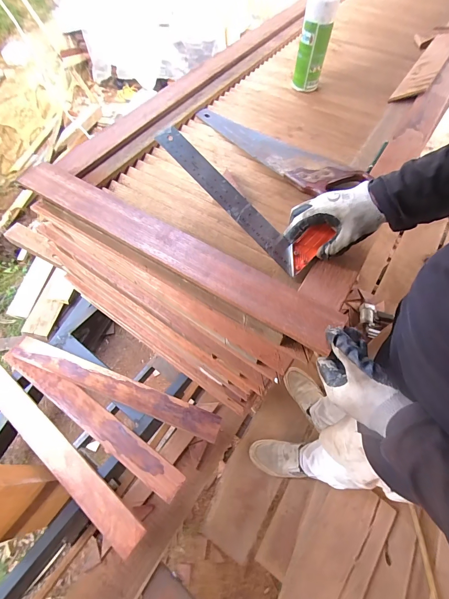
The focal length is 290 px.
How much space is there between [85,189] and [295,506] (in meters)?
1.116

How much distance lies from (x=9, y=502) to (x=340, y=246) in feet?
2.576

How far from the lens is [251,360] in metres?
0.474

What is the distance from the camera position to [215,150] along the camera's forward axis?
0.616 meters

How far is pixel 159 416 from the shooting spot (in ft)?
2.430

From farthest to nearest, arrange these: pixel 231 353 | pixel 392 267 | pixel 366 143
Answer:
pixel 392 267 > pixel 366 143 > pixel 231 353

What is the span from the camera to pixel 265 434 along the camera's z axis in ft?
3.575

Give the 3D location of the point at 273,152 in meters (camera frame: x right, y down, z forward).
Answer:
(0.099, -0.295, 0.586)

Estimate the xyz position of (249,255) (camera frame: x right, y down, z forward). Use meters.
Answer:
(0.042, -0.074, 0.488)

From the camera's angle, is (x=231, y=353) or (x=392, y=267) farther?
(x=392, y=267)

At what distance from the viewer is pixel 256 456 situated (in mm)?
1000

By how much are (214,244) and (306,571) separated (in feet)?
3.357

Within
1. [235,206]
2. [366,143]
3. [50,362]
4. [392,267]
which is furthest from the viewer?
[392,267]

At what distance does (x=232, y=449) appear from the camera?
106.2cm

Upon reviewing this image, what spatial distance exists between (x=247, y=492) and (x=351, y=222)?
0.962m

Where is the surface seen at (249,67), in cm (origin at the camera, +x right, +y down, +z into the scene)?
(6.6, -61.8, 77.6)

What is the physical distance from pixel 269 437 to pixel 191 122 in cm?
103.4

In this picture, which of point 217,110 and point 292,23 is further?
point 292,23

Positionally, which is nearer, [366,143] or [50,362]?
[366,143]

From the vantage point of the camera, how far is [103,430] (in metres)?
0.713

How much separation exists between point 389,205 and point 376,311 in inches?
40.46

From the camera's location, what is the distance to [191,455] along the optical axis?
103.8cm

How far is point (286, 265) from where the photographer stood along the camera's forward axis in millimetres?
438
